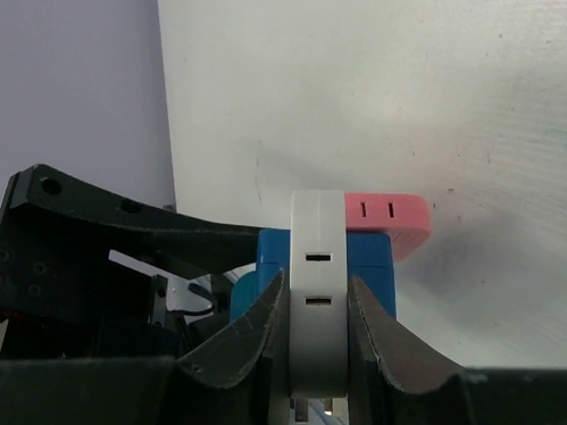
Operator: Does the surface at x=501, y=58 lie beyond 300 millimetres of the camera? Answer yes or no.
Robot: No.
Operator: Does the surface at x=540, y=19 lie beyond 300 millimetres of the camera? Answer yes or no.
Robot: No.
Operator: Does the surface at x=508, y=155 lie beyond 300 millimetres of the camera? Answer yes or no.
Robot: No.
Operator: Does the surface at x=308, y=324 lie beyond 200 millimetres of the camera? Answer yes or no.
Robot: No.
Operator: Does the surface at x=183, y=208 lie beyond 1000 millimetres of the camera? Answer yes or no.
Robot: No.
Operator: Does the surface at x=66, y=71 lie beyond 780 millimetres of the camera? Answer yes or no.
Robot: No.
